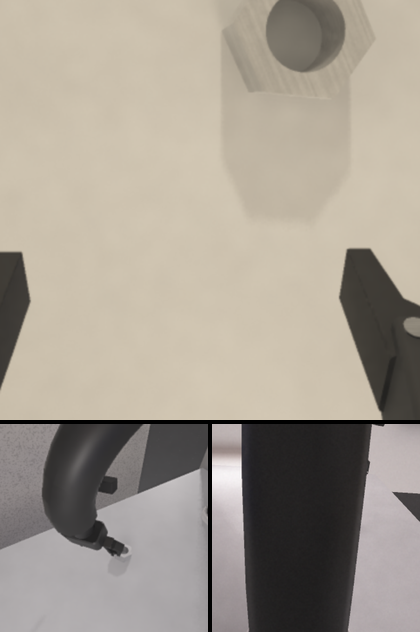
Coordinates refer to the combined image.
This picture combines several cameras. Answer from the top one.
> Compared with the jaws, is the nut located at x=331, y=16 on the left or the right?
right
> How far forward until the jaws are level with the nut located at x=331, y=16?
around 82 millimetres
